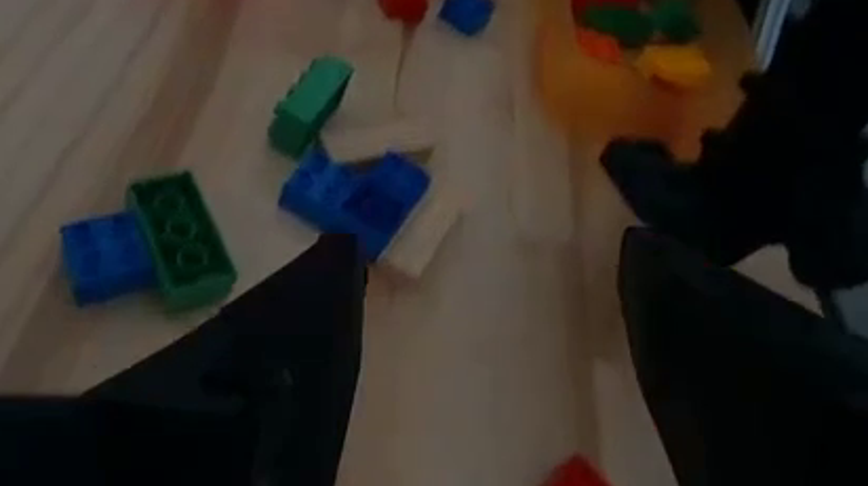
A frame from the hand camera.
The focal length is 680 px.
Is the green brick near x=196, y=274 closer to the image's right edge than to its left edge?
no
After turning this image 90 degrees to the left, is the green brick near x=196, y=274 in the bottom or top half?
bottom
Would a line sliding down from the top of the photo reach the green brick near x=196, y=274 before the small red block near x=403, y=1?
no
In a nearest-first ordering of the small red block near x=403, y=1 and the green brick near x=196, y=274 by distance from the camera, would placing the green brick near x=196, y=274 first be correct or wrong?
correct
